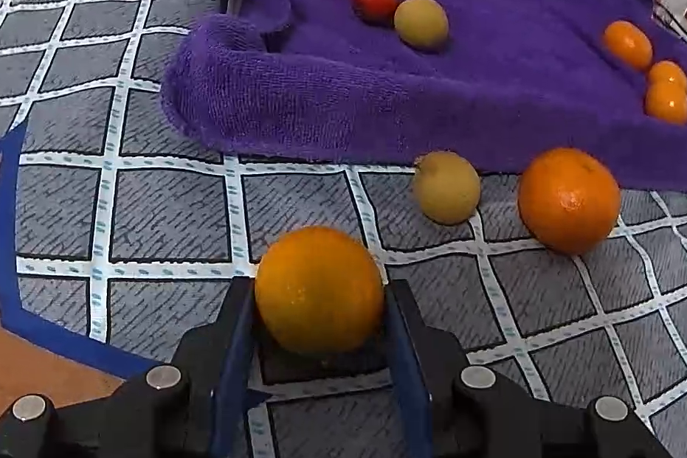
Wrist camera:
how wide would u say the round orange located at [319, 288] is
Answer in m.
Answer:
Looks like 0.032 metres.
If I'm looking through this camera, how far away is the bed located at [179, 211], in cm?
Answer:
Roughly 13.4 centimetres from the viewpoint.
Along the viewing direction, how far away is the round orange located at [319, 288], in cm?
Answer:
Looks like 10.3 centimetres.
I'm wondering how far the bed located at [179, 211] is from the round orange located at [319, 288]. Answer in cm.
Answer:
approx 5.5 centimetres
